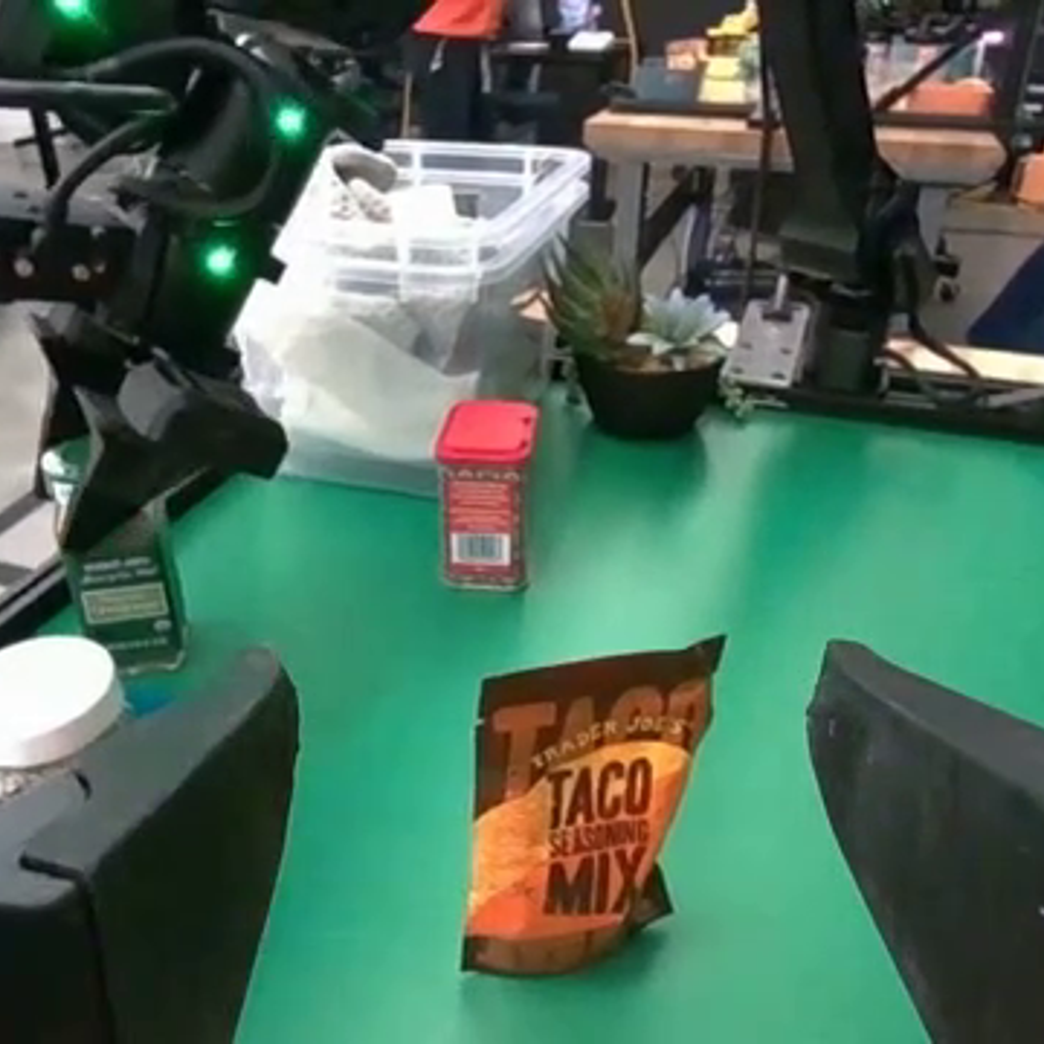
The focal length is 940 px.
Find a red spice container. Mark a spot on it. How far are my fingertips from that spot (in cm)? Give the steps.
Where the fingertips would meet: pixel (551, 697), depth: about 11.0 cm
Red spice container: pixel (491, 430), depth: about 49.5 cm
Ahead = object depth - fingertip depth = 49.5 - 11.0 = 38.5 cm
Right of the fingertips: about 0.4 cm
Down from the fingertips: about -7.3 cm
Distance = sqrt(ahead^2 + right^2 + down^2) = sqrt(38.5^2 + 0.4^2 + (-7.3)^2) = 39.2 cm
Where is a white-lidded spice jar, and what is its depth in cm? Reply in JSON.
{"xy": [39, 700], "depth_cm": 27.6}
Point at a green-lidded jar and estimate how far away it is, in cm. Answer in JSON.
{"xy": [123, 575], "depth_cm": 41.8}
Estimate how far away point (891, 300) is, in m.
0.64
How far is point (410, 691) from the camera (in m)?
0.44
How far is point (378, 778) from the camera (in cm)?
39.7
